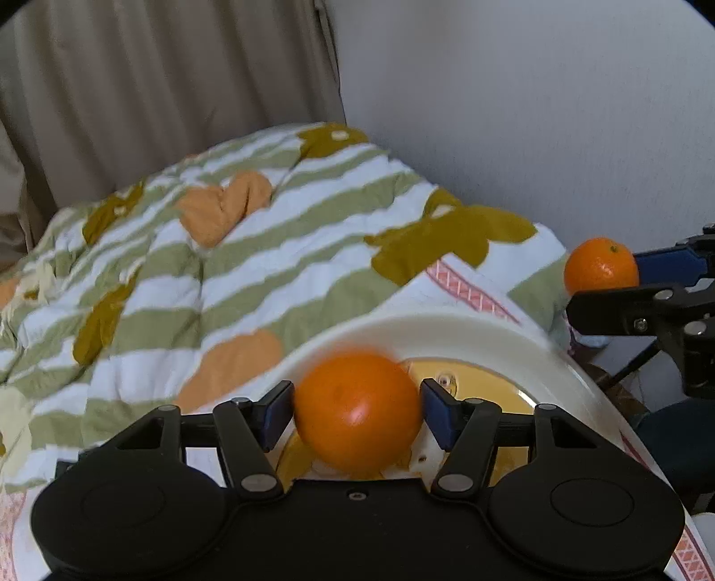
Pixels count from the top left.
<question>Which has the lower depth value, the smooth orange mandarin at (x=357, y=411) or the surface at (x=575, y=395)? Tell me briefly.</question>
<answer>That would be the smooth orange mandarin at (x=357, y=411).</answer>
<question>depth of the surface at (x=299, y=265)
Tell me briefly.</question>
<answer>Somewhere near 51.7 cm.</answer>
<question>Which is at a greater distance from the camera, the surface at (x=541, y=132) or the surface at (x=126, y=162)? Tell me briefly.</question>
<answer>The surface at (x=126, y=162) is farther.</answer>
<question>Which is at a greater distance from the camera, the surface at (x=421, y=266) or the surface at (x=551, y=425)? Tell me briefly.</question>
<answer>the surface at (x=421, y=266)</answer>
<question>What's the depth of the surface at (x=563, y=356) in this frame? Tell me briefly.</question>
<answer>The camera is 16.0 cm from the surface at (x=563, y=356).</answer>
